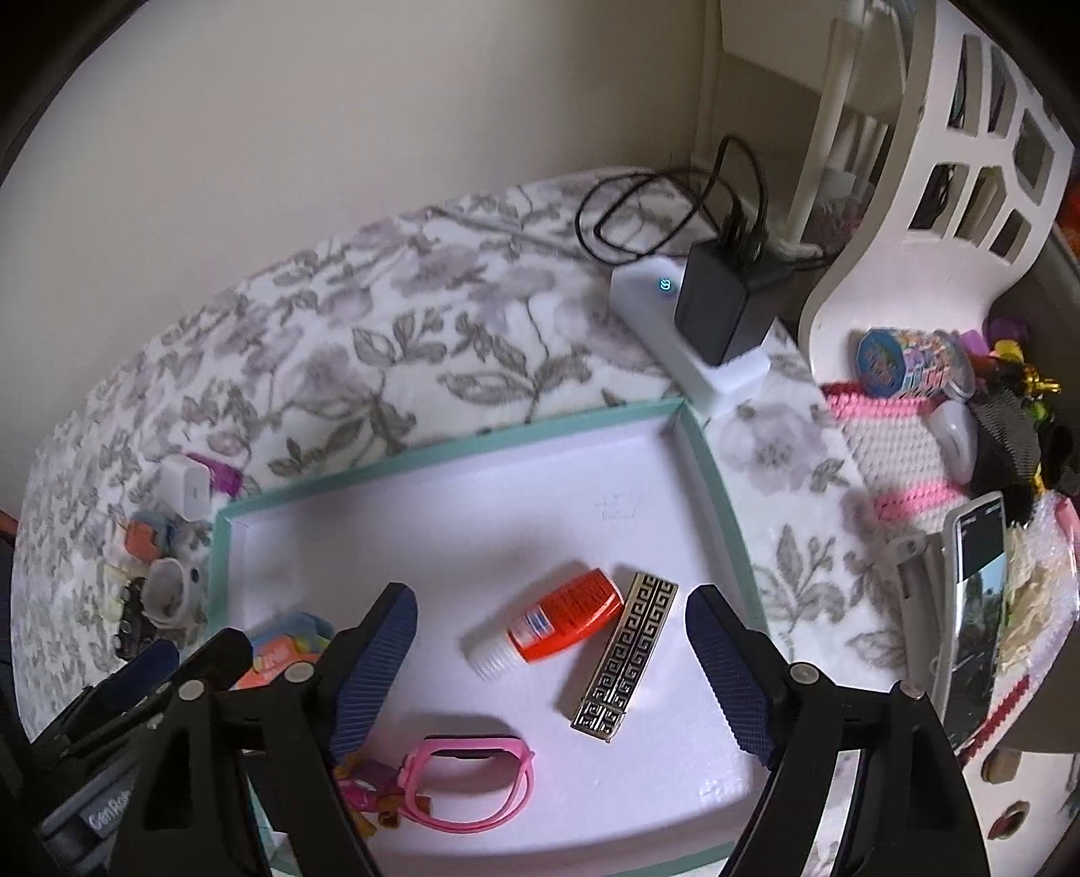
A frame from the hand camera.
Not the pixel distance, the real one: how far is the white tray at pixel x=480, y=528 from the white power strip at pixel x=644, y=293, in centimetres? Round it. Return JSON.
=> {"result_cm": 17}
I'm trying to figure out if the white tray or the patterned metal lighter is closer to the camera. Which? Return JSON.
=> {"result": "patterned metal lighter"}
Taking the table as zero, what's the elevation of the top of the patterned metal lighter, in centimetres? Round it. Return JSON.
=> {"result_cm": 2}
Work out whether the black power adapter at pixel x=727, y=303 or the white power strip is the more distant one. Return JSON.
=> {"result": "white power strip"}
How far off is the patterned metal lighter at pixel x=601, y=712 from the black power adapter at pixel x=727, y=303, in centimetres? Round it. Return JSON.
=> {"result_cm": 20}
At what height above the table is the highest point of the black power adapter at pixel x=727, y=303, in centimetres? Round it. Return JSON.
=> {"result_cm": 9}
